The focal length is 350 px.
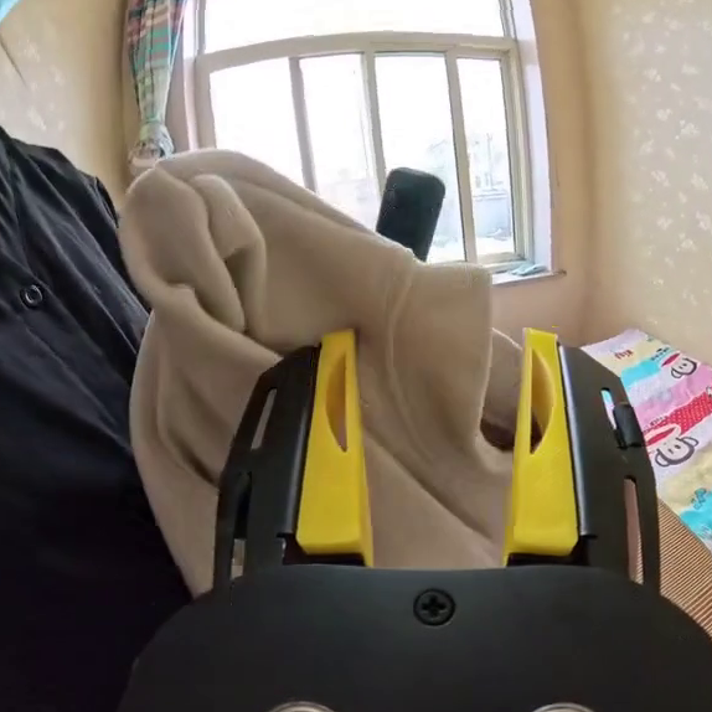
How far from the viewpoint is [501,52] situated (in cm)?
154.7

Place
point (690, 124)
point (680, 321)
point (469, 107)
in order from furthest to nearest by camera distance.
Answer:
point (469, 107), point (680, 321), point (690, 124)

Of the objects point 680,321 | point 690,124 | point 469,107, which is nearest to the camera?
point 690,124

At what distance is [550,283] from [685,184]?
101.9cm

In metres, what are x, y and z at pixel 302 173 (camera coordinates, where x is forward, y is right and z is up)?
(1.814, -0.341, 1.018)

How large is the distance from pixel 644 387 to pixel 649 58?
66.16 inches

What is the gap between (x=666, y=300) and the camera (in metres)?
1.317

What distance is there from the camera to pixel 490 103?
171.5cm

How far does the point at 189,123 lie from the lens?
4.917ft

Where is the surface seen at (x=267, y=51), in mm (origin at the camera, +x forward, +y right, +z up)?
(1476, -594, 1655)

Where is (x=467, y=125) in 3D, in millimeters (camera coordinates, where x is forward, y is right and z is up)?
(1773, 628, 1422)

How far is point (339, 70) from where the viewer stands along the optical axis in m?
1.601

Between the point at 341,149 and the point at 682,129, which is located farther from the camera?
the point at 341,149

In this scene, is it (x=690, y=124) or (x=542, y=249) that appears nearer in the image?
(x=690, y=124)

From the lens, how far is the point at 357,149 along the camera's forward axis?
1787 mm

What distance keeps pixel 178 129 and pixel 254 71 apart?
0.553 metres

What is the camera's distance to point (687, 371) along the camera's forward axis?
44.65 inches

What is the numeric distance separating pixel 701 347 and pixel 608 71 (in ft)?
5.373

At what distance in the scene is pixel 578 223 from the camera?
176.4 centimetres

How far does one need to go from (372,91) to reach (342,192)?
633 millimetres

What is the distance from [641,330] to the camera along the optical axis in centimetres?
154.8

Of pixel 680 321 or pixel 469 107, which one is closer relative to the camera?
pixel 680 321

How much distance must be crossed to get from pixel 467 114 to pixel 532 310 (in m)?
1.321
